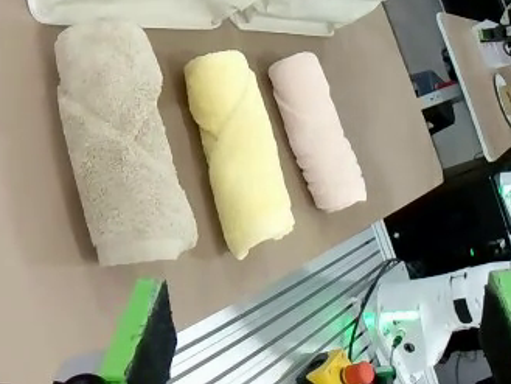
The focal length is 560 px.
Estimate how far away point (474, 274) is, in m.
1.008
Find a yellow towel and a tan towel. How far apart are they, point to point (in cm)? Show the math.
Yellow towel: pixel (222, 92), depth ≈ 58.5 cm
Tan towel: pixel (137, 209), depth ≈ 42.2 cm
Gap in the image plane ≈ 10.9 cm
Depth gap = 58.5 - 42.2 = 16.3 cm
Total distance = √(gap in the image plane² + depth gap²) = √(10.9² + 16.3²) = 19.6 cm
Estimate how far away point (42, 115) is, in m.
0.457
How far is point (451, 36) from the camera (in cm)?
211.4
